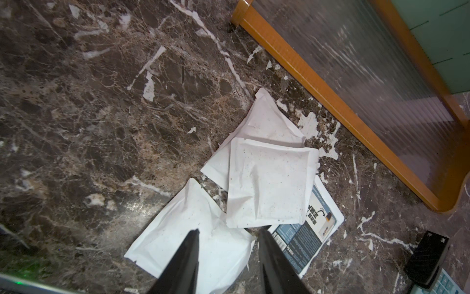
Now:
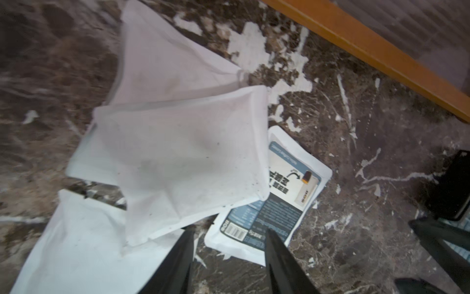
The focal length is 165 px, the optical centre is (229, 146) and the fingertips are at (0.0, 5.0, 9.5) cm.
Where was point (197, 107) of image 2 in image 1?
[283, 151]
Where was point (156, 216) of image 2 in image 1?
[245, 211]
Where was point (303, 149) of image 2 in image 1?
[329, 195]
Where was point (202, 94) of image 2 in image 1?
[284, 144]
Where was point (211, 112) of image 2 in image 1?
[289, 156]
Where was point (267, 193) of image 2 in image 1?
[304, 220]
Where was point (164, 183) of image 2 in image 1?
[255, 191]
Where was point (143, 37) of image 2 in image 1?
[263, 106]
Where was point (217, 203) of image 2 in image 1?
[278, 215]
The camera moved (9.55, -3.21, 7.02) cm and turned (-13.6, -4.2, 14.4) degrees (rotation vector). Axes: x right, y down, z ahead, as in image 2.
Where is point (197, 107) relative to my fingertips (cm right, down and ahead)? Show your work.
In image 1: (283, 151)
Lens distortion: small
Corrected for the turn = (283, 151) rotated by (13.6, 4.2, -14.4) degrees = (293, 95)
Shift in x = 293 - 197 = 96 px
Pixels from centre = 293 - 229 = 64 px
Depth = (focal length * move right - pixels from centre * move ahead) / shift = (165 * 9.55 - 64 * 7.02) / 96 = (1575.75 - 449.28) / 96 = 1126.47 / 96 = 11.7 cm
Right of the camera: about -2.3 cm
Down from the camera: about -2.6 cm
Offset = (right, down, depth) - fingertips = (-2.3, -2.6, 11.7) - (0.0, 5.0, 9.5) = (-2.3, -7.6, 2.2) cm
Would the fingertips close on that exact spot? no
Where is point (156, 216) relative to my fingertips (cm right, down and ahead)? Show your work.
In image 1: (245, 211)
Lens distortion: small
Corrected for the turn = (245, 211) rotated by (13.6, 4.2, -14.4) degrees = (266, 163)
Shift in x = 266 - 156 = 110 px
Pixels from centre = 266 - 229 = 37 px
Depth = (focal length * move right - pixels from centre * move ahead) / shift = (165 * 9.55 - 37 * 7.02) / 110 = (1575.75 - 259.74) / 110 = 1316.01 / 110 = 12.0 cm
Right of the camera: about -5.3 cm
Down from the camera: about 4.8 cm
Offset = (right, down, depth) - fingertips = (-5.3, 4.8, 12.0) - (0.0, 5.0, 9.5) = (-5.3, -0.2, 2.5) cm
Would the fingertips close on that exact spot? no
